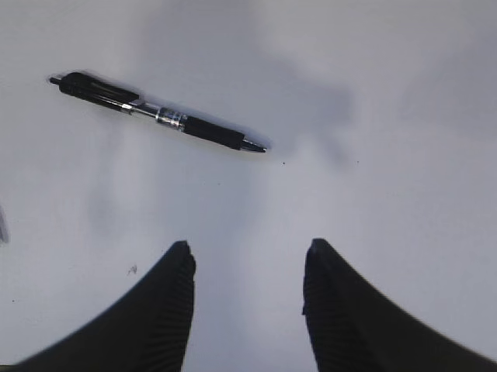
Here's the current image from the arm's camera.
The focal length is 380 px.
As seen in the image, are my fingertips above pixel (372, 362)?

yes

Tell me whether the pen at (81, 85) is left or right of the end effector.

left

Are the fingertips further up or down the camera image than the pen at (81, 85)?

down

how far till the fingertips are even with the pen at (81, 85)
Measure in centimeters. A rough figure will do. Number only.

15

